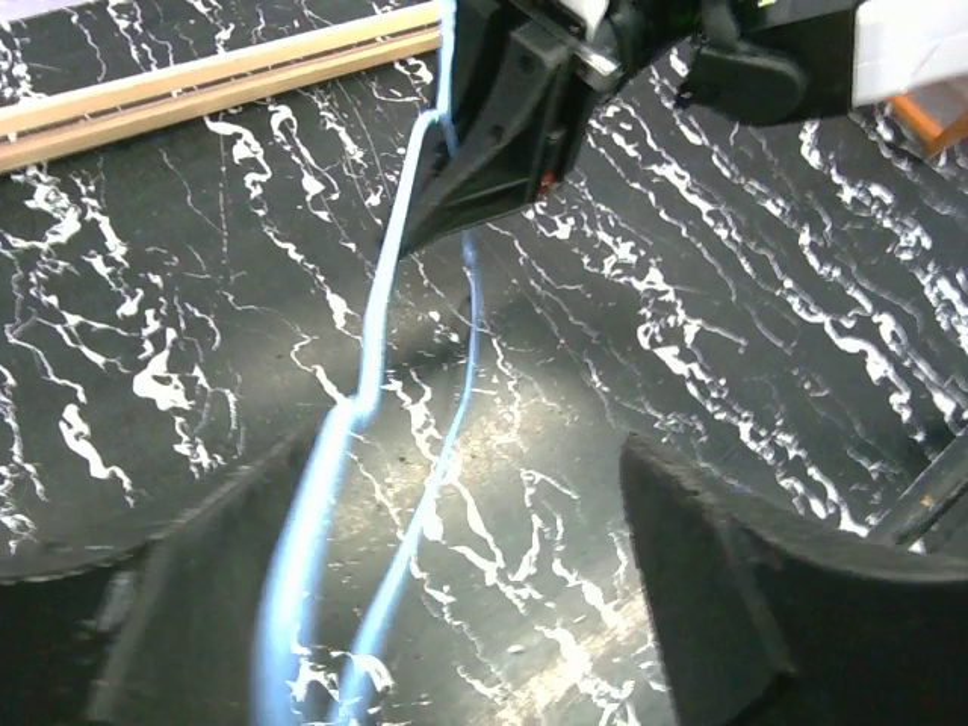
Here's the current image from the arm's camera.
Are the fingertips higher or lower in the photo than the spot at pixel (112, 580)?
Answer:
Higher
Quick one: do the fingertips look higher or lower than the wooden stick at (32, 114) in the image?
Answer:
Lower
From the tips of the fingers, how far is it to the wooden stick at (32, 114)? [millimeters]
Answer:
Around 423 mm
